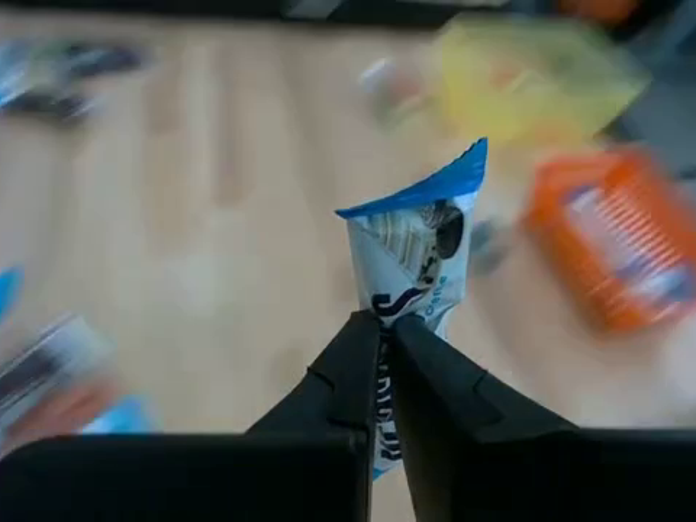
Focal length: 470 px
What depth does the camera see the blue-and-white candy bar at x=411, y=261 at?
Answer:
10.2cm
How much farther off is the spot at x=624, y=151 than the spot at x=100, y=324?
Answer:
12.2cm
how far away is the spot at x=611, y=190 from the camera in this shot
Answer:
43.0cm
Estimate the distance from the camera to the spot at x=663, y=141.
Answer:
214.9cm
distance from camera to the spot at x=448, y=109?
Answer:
50.0cm
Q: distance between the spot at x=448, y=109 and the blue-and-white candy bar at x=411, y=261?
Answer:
43.9cm
